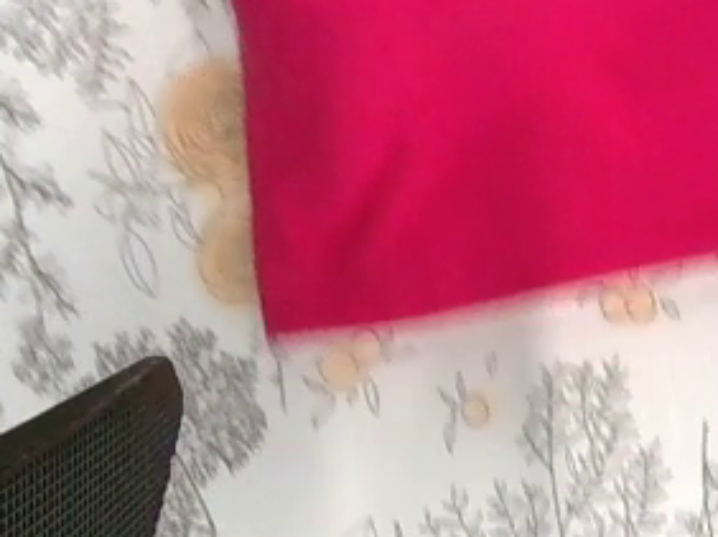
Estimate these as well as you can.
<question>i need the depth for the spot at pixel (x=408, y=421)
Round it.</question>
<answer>About 30 cm from the camera.</answer>
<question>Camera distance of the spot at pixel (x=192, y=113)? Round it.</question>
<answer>The spot at pixel (x=192, y=113) sits about 31 cm away.</answer>
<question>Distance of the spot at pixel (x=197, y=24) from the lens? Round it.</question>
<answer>That's 31 cm.</answer>
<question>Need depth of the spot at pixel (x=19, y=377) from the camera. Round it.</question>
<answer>31 cm, roughly.</answer>
